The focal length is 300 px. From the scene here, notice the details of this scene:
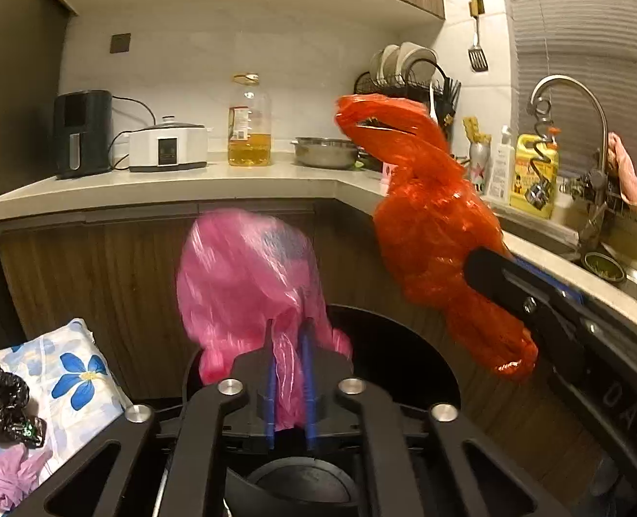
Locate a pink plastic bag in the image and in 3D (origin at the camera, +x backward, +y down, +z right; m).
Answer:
[243,273], at (-0.119, 0.006, -0.030)

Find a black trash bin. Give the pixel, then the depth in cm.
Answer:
(413, 351), 28.6 cm

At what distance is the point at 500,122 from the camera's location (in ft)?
2.628

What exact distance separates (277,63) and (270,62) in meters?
0.031

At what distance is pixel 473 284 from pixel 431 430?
0.069 meters

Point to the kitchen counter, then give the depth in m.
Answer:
(175,187), 0.604 m

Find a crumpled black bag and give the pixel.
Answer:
(4, 405)

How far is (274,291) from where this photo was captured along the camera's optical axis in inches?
4.52

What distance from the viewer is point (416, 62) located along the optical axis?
886 millimetres

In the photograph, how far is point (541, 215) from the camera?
0.647m

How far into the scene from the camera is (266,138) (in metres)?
0.980

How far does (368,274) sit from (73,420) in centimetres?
61.6

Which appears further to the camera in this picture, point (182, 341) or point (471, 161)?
point (471, 161)

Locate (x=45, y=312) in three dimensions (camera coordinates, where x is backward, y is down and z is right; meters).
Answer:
(-0.565, 0.155, -0.756)

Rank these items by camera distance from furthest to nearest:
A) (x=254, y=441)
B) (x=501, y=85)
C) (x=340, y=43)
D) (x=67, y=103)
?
(x=340, y=43), (x=501, y=85), (x=67, y=103), (x=254, y=441)

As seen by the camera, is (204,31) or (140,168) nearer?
(140,168)

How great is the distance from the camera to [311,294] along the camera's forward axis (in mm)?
123

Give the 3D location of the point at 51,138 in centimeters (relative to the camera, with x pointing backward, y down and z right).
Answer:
(-74.1, -47.9, -102.9)

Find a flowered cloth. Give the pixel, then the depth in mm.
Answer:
(64, 376), 239 mm

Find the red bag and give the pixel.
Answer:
(432,231)

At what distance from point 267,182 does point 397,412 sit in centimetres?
66.6

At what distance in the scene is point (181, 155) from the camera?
0.796 meters

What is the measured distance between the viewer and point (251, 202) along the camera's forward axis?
0.702 metres
